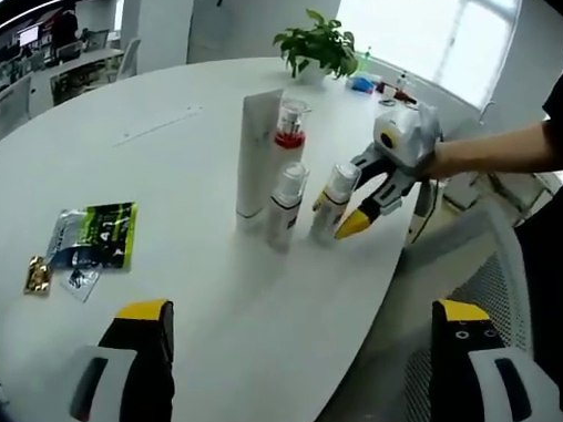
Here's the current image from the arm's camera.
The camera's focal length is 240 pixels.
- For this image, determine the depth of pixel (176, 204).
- ~33.7 centimetres.
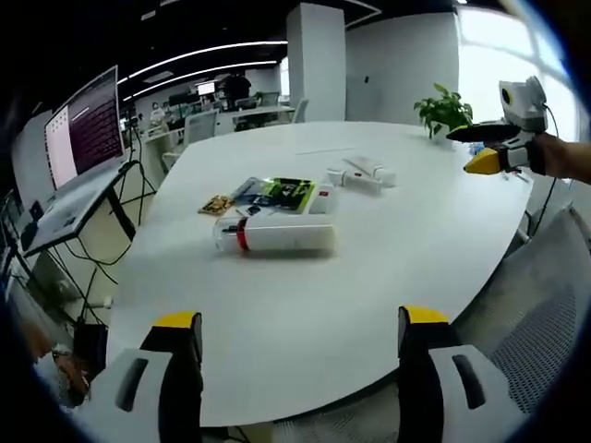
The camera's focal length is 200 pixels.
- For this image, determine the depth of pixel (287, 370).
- ~14.3 centimetres.
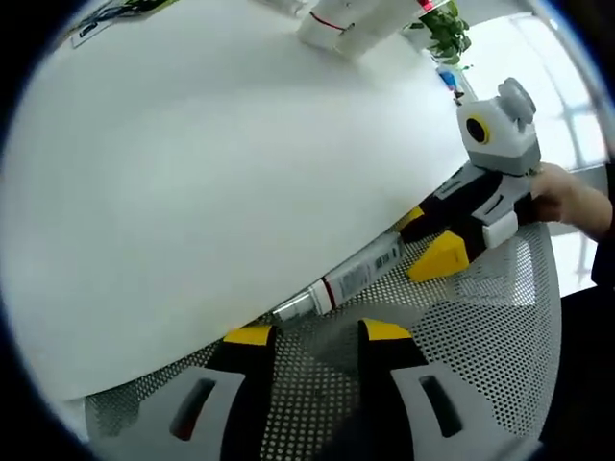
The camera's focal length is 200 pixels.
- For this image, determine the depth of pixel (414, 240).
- ~17.7 centimetres.
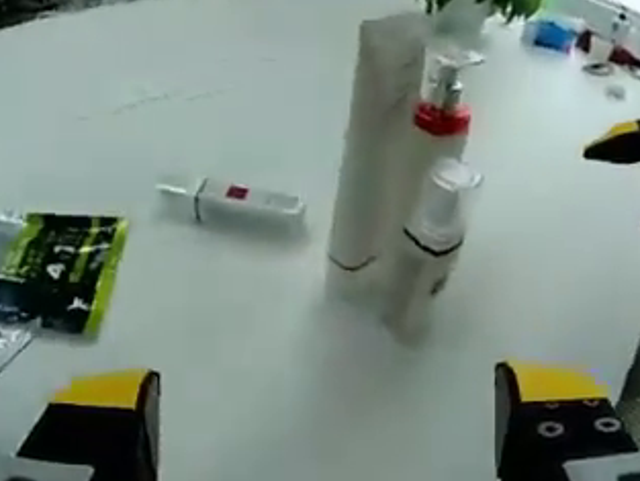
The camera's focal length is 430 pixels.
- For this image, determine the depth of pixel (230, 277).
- ~30.7 centimetres.
